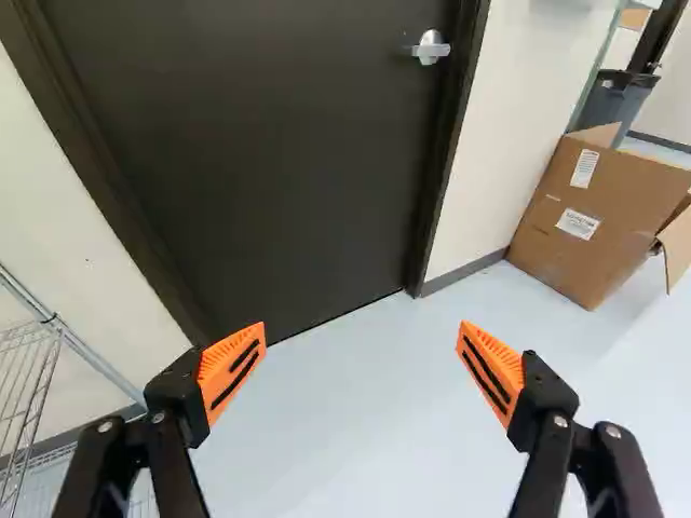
Q1. If I'm looking through this camera, how far away is the cardboard box at pixel (605, 221) (centimetres)? Roughly is fine. Just the number.
A1. 106

Q2. Identify whichever of the spot at pixel (285, 381) and the spot at pixel (221, 186) lies farther from the camera.
A2. spot at pixel (285, 381)

Q3. please estimate depth for the shut door at pixel (249, 163)
[centimetres] Roughly is fine. Just the number.
A3. 67

